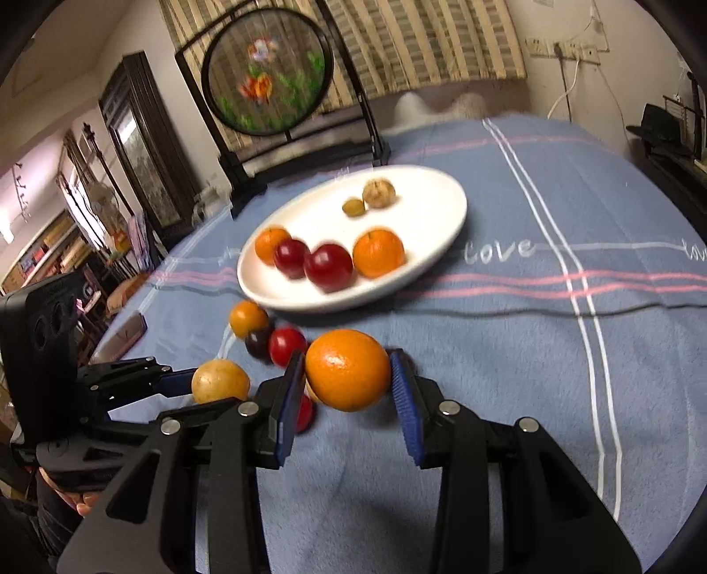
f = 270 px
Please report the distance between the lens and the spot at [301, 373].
Approximately 109 mm.
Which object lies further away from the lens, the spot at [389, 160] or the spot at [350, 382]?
The spot at [389, 160].
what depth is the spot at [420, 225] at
Approximately 268 mm.
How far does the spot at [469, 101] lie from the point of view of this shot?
Approximately 792 mm.
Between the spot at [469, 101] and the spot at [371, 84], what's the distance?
Approximately 383 mm.
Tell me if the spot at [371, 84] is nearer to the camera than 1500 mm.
Yes.
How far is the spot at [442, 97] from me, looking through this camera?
Approximately 823 mm.
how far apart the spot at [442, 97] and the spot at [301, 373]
Approximately 1121 mm.
